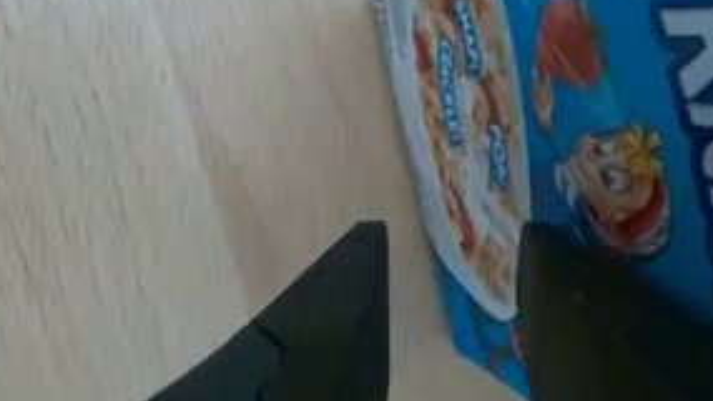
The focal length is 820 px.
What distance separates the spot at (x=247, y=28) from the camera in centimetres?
13.5 cm or so.

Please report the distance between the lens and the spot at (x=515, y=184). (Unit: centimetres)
It's 11.2 cm away.

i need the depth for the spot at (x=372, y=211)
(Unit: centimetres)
I'd estimate 14.8 cm.

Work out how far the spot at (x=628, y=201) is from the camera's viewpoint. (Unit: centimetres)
Roughly 9.1 cm.

